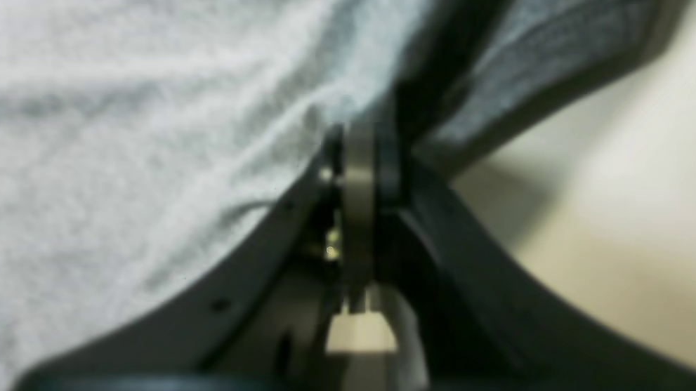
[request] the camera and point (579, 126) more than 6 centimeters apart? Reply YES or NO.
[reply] YES
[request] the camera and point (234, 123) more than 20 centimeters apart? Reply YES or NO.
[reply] NO
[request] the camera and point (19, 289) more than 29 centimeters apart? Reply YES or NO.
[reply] NO
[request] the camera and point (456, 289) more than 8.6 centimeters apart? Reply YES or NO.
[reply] NO
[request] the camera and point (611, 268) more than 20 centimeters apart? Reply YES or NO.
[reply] NO
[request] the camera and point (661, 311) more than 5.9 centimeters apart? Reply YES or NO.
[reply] YES
